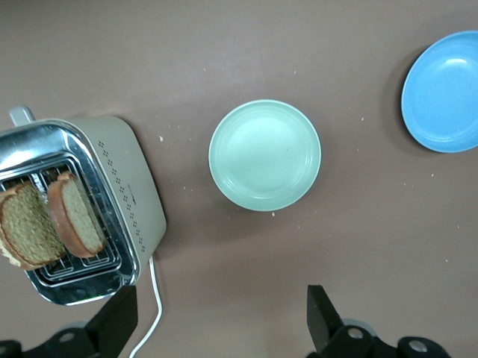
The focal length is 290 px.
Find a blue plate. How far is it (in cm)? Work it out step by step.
Position in the image: (444, 92)
Opposite edges: (439, 39), (439, 151)
Apparent size = 151 - 39 = 112 px
Physical size ≈ 18.7 cm
Depth = focal length × physical size / apparent size = 290 × 18.7 / 112 = 48.4 cm
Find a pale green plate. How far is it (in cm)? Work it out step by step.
Position in the image: (265, 154)
Opposite edges: (208, 155), (321, 155)
Apparent size = 321 - 208 = 113 px
Physical size ≈ 20.2 cm
Depth = focal length × physical size / apparent size = 290 × 20.2 / 113 = 51.8 cm
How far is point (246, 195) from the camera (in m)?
0.546
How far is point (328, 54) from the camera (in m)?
0.495
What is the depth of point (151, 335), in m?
0.636
